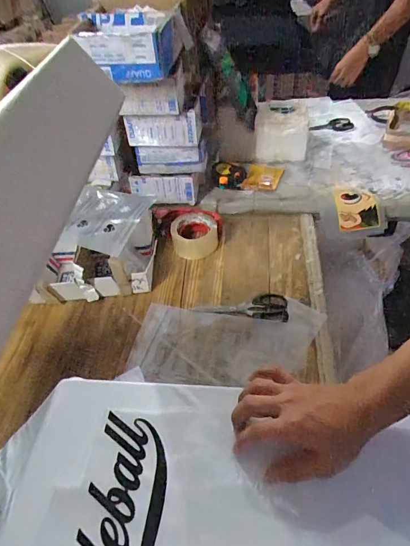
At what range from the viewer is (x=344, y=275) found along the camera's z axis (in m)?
1.06

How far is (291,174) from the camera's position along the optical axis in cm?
99.6

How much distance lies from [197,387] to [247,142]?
740 mm

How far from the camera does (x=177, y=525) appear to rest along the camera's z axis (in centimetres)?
38.7

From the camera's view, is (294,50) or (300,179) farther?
(294,50)

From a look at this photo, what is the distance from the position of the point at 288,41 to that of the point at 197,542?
2.07 meters

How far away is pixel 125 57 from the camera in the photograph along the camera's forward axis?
615mm

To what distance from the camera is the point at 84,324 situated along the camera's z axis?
72.5 cm

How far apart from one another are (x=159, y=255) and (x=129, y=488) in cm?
51.1

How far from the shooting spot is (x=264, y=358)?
2.179ft

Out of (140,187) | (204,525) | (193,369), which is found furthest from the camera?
(140,187)

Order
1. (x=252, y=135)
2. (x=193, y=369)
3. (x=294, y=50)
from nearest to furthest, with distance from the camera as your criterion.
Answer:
(x=193, y=369)
(x=252, y=135)
(x=294, y=50)

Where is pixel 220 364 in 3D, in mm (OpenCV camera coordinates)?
(26, 156, 655)

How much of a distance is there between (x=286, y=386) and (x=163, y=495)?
0.573ft

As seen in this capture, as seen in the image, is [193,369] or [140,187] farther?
[140,187]

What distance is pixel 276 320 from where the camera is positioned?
2.343 ft

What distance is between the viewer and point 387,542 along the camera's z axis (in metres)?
0.37

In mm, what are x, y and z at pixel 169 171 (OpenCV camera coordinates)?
(-85, -241, 900)

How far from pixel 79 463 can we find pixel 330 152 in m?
1.00

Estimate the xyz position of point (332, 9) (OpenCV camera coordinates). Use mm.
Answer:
(527, -1092, 1572)

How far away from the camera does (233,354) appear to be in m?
0.67

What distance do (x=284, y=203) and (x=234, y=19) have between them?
5.345 ft
